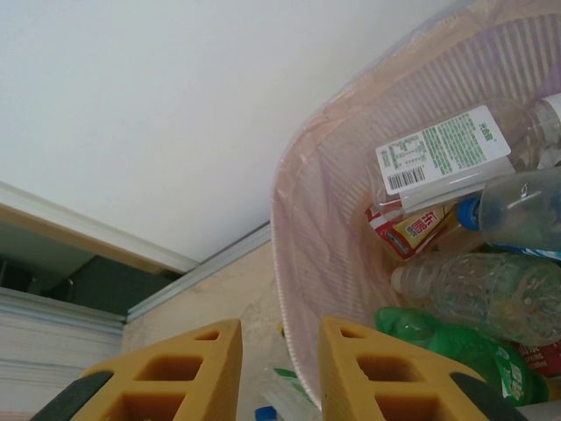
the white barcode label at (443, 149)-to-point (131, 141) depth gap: 33.7 centimetres
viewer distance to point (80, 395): 5.7 centimetres
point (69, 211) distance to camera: 74.7 centimetres
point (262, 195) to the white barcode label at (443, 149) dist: 51.6 centimetres
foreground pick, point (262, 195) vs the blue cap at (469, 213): the blue cap at (469, 213)
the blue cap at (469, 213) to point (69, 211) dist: 76.8 centimetres
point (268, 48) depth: 50.7 centimetres
